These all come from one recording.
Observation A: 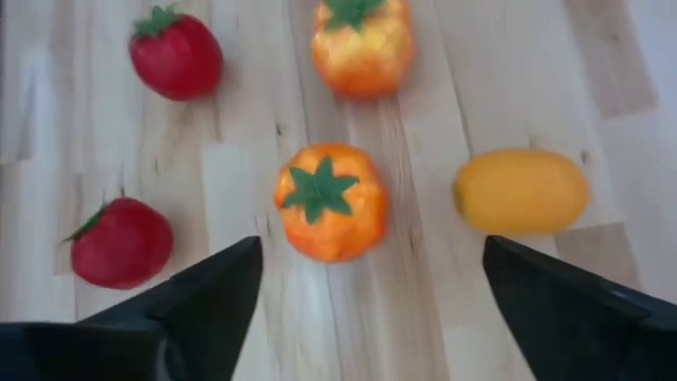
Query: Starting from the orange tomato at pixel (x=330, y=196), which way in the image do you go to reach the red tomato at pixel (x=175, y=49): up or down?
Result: up
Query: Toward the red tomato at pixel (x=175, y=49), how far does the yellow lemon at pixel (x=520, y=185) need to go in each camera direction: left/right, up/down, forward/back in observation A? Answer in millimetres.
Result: 230 millimetres left, then 104 millimetres up, then 55 millimetres forward
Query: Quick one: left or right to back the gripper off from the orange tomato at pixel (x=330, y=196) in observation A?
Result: right
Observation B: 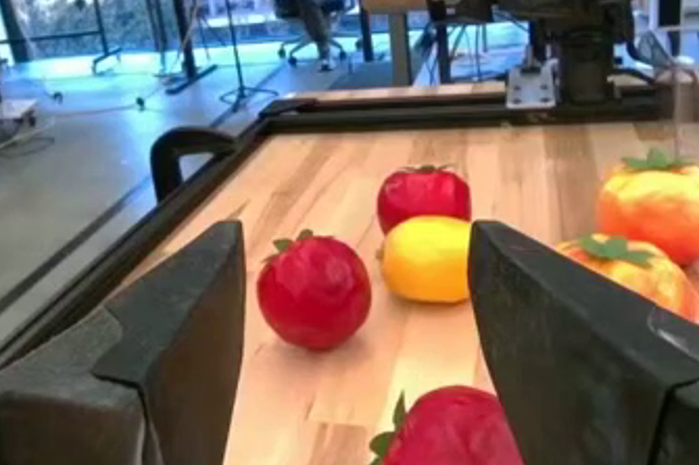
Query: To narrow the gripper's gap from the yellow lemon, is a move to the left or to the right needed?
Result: right
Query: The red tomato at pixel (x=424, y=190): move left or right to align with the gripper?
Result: left
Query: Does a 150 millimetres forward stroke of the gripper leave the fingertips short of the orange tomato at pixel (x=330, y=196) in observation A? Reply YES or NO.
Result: NO
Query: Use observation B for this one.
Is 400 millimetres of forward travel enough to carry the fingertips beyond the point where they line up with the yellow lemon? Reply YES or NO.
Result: YES
